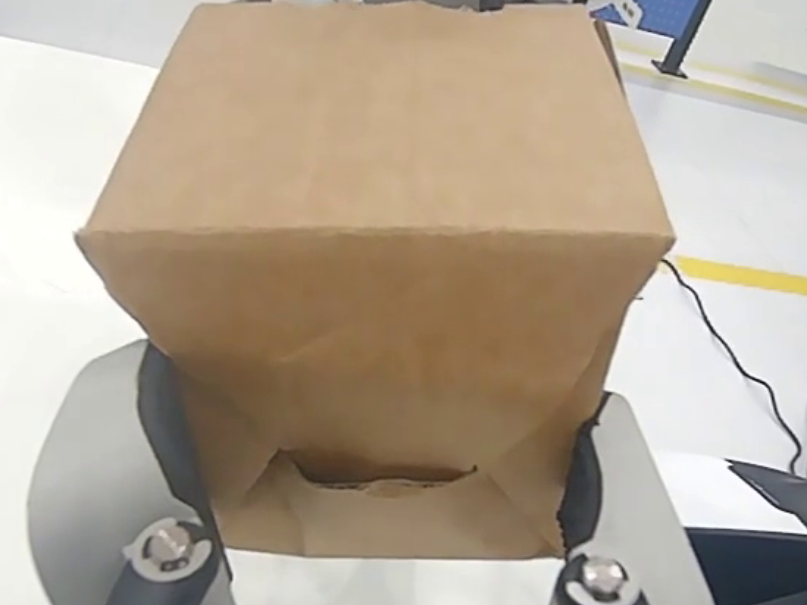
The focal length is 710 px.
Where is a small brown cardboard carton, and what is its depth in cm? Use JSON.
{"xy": [390, 235], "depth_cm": 8.6}
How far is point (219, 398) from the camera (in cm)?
11.3
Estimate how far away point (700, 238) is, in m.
2.055
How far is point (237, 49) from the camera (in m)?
0.120
